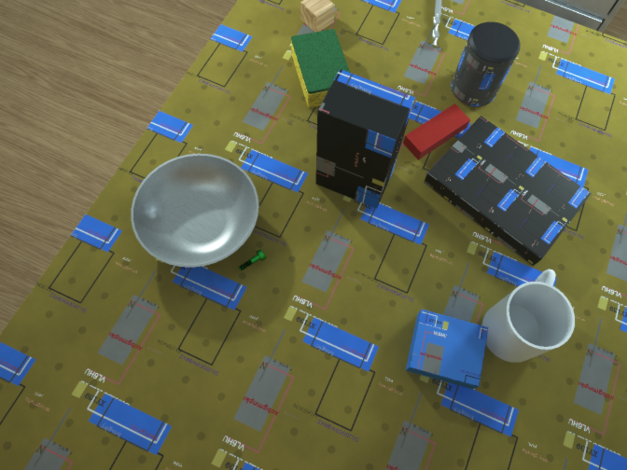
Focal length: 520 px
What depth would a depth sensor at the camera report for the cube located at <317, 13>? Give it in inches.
32.8 inches
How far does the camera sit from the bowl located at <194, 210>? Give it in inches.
29.1 inches
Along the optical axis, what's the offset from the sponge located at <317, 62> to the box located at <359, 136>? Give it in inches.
-7.4 inches
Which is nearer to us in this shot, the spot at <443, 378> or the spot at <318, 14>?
The spot at <443, 378>
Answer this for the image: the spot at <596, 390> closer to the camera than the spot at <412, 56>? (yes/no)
Yes
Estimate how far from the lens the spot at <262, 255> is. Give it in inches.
27.7 inches
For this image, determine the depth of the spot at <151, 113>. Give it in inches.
72.6 inches
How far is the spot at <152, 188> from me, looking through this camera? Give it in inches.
28.5 inches
